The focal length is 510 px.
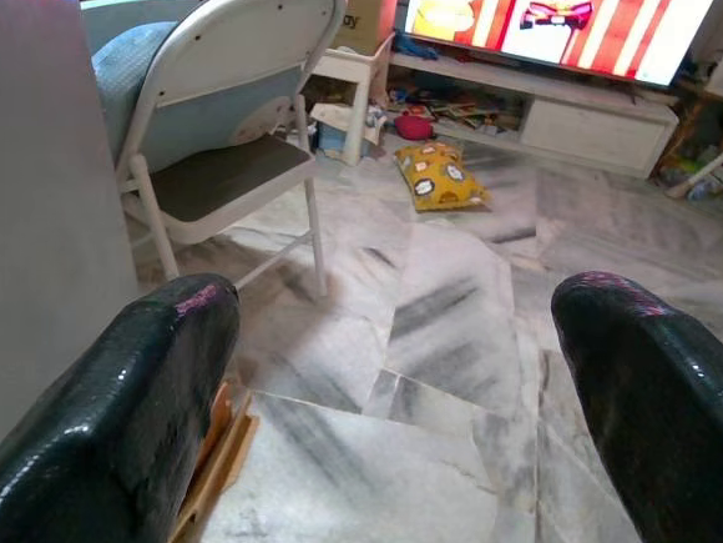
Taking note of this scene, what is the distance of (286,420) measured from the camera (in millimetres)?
991

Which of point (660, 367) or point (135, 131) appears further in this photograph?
point (135, 131)

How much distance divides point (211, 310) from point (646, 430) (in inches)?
2.74

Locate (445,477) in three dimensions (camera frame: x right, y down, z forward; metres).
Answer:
(0.157, 0.386, 0.949)

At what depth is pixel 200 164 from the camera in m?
0.925

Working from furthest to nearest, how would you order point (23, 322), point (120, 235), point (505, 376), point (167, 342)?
point (505, 376)
point (120, 235)
point (23, 322)
point (167, 342)

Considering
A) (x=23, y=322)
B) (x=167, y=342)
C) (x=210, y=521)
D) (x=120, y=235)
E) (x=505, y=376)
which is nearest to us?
(x=167, y=342)

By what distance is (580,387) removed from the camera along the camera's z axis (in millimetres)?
95

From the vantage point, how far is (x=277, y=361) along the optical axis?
43.24 inches

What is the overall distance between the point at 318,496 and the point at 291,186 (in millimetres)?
580

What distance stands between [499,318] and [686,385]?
129.8 centimetres

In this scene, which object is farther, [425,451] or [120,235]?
[425,451]

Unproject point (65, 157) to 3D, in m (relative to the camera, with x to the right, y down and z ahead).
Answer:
(-0.293, -0.112, 0.488)

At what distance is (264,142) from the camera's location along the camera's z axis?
103.9cm

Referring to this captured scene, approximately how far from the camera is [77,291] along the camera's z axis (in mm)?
543

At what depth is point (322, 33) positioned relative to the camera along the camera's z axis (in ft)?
2.929

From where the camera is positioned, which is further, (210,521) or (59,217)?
(210,521)

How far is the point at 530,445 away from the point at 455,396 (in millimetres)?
176

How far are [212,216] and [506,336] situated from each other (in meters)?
0.793

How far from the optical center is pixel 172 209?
2.677 ft

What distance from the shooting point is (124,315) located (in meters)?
0.074

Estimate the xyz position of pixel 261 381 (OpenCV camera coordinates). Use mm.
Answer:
(-210, 229, 1052)

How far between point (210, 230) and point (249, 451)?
413mm
